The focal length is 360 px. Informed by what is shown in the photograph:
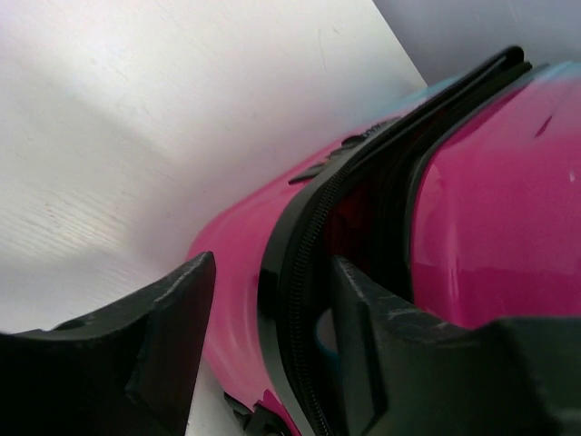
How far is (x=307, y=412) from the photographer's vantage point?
0.124 metres

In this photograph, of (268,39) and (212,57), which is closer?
(212,57)

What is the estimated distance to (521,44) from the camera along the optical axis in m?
0.373

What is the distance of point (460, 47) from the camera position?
1.314 ft

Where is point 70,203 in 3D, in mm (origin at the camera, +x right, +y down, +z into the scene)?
(-111, -10, 185)

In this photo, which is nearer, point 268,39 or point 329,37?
point 268,39

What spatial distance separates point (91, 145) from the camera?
19.3cm

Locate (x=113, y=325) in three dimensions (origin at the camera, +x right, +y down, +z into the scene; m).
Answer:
(-0.036, 0.022, 0.075)

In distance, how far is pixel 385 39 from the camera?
15.64 inches

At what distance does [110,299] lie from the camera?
195 millimetres

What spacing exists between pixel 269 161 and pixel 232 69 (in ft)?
0.233

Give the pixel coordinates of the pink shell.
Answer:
[508, 209]

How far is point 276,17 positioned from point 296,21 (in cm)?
2.3

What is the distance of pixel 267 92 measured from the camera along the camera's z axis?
0.910 ft

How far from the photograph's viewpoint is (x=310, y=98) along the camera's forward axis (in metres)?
0.310

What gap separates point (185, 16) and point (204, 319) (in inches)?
7.97

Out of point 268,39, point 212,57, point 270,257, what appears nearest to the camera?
point 270,257

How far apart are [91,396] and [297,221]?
0.087 m
